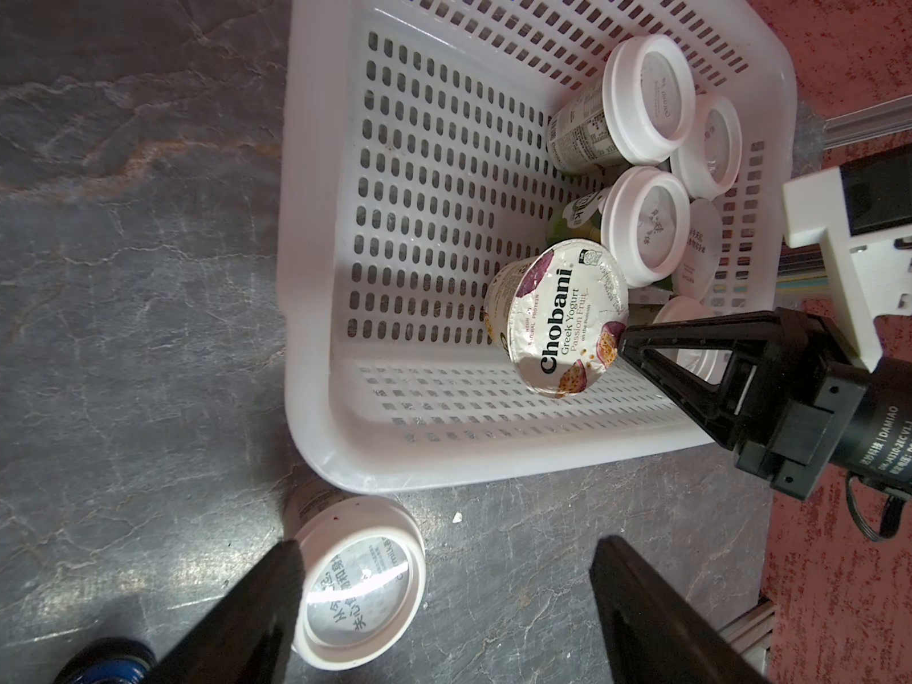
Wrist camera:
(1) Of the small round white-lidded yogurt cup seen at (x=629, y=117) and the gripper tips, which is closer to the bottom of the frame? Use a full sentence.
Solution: The gripper tips are nearer the bottom of the frame than the small round white-lidded yogurt cup seen at (x=629, y=117).
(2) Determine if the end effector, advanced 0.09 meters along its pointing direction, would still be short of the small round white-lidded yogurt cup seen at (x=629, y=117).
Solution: yes
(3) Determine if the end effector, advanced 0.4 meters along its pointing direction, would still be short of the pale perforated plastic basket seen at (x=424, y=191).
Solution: no
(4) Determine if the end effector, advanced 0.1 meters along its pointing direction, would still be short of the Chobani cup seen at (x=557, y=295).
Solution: yes
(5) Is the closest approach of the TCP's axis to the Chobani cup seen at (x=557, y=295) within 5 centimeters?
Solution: no
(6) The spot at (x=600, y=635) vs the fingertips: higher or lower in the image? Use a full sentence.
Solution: The spot at (x=600, y=635) is lower in the image.
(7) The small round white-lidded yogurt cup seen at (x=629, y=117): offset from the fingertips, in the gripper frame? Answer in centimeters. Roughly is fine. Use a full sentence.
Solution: The hand-frame displacement from the fingertips to the small round white-lidded yogurt cup seen at (x=629, y=117) is 11 centimeters to the right, 10 centimeters up and 20 centimeters forward.
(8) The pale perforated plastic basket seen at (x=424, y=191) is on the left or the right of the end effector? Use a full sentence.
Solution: Measured against the claw, the pale perforated plastic basket seen at (x=424, y=191) lies left.
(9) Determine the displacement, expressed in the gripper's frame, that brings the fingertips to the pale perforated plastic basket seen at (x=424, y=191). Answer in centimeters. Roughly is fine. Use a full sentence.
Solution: Measured from the fingertips in the gripper's frame, the pale perforated plastic basket seen at (x=424, y=191) lies 2 centimeters to the left, 6 centimeters up and 20 centimeters forward.
